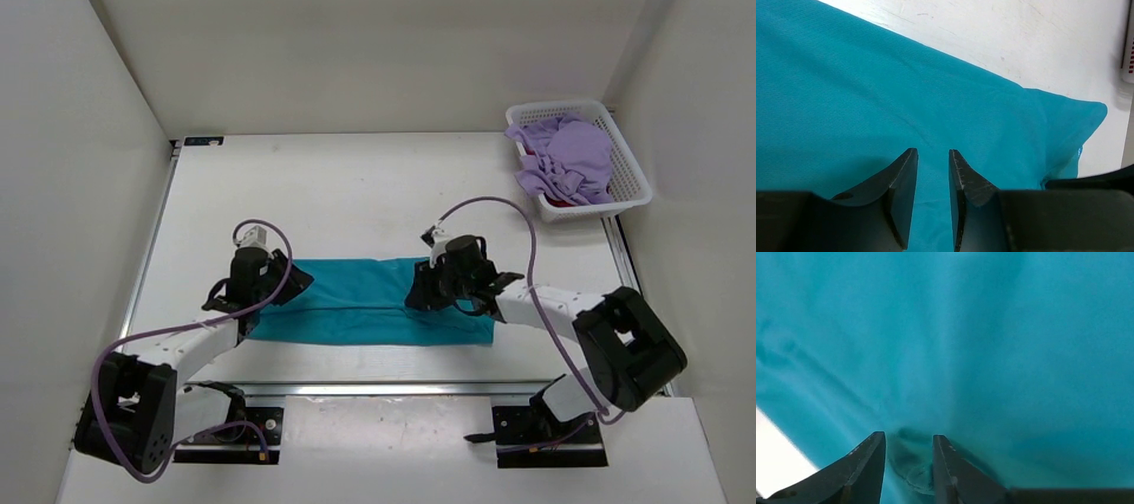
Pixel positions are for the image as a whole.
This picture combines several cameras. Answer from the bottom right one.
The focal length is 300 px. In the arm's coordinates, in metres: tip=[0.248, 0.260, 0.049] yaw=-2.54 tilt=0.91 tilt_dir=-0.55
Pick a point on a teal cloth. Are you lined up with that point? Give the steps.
Teal cloth: at (981, 313)
Where the gripper would land if it went straight down: (934, 434)
Offset right in the image ≈ 0.028 m
Offset up in the image ≈ 0.066 m
Image right, in the arm's axes = (cos(yaw), sin(yaw)) = (cos(-2.54), sin(-2.54)) = (-0.824, -0.566)
Image up, in the arm's axes = (-sin(yaw), cos(yaw)) = (0.566, -0.824)
Move = offset right * image right + offset up * image up = 0.028 * (-0.824, -0.566) + 0.066 * (0.566, -0.824) = (0.014, -0.070) m
Goal = tip + move = (0.248, 0.260) + (0.014, -0.070) = (0.262, 0.190) m
Distance to move = sqrt(0.014^2 + (-0.070)^2) = 0.071 m
Lined up (within 0.02 m)? 0.071 >= 0.02, so no
